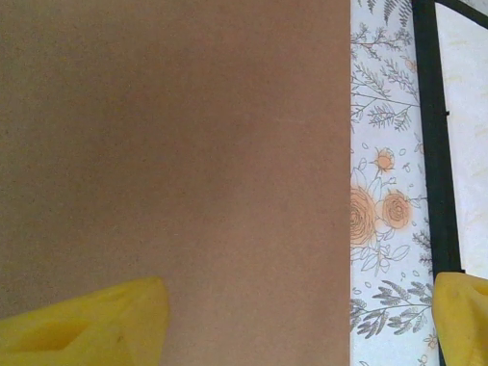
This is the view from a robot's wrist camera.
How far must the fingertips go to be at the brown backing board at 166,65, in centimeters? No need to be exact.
16 centimeters
